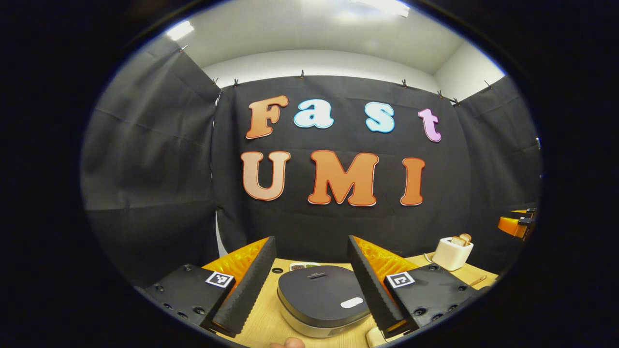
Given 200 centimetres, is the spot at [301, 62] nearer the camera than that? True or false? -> True
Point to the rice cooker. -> [319, 293]
